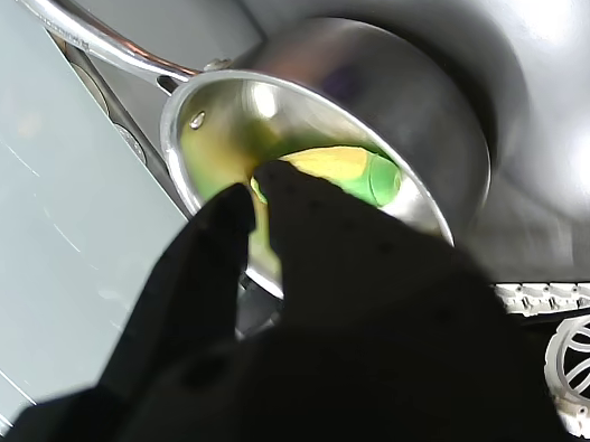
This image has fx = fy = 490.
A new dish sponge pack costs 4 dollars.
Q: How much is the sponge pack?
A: The sponge pack costs 4 dollars.
Q: Which of the pan near x=418, y=113 and point x=162, y=195 is the camera farther from?
A: point x=162, y=195
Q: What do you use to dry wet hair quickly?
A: A hair dryer
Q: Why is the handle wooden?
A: It isn't; it's shiny metal.
Q: Quick one: depth of point x=568, y=168 (centimeters)? Digits only.
A: 26.2
Q: Work out whether point x=424, y=151 or point x=349, y=6 is the more distant one.
A: point x=349, y=6
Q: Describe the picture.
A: A black gripper reaches into a tilted steel pan with a yellow and green object inside, on a grey metal surface.
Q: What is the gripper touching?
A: A yellow and green object
